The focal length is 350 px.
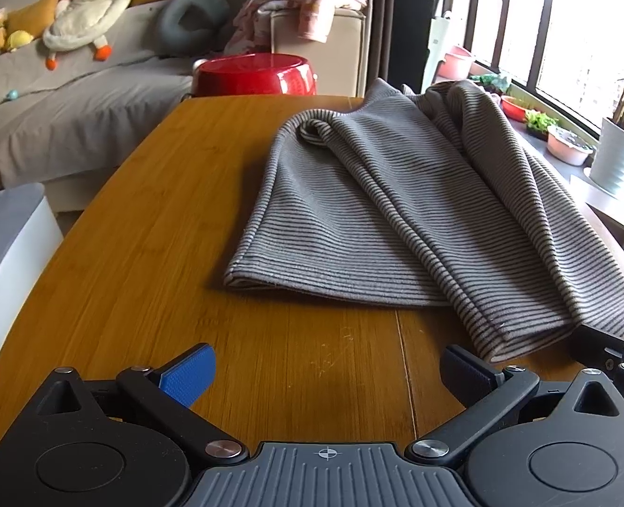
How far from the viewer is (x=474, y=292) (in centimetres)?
19.3

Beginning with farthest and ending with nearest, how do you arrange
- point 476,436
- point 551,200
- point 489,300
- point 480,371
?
point 551,200, point 489,300, point 480,371, point 476,436

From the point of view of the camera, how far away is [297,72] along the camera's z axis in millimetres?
601

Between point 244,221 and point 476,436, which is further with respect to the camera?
point 244,221

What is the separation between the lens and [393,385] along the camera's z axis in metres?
0.171

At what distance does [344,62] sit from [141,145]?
651mm

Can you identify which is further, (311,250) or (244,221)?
(244,221)

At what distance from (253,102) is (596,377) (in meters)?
0.528

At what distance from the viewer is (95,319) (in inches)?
7.66

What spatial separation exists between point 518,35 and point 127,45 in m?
3.204

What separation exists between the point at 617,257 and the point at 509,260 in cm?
17.0

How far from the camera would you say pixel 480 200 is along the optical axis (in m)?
0.268

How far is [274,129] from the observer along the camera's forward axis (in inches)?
16.20

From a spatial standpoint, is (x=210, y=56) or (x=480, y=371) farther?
(x=210, y=56)

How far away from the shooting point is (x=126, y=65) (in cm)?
119.2

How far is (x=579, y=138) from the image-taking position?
1.776 meters

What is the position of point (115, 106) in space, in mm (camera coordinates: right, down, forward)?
(-587, -438, 863)

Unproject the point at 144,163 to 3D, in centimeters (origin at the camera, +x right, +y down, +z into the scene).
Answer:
(-18.7, -10.1, 35.2)

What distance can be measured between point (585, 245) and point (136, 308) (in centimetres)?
33.3

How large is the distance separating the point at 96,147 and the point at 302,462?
1.155 metres

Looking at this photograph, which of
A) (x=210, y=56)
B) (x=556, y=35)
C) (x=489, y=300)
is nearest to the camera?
(x=489, y=300)

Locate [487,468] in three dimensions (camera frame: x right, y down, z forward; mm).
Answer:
(32, 39, 50)

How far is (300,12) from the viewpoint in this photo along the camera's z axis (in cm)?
72.9
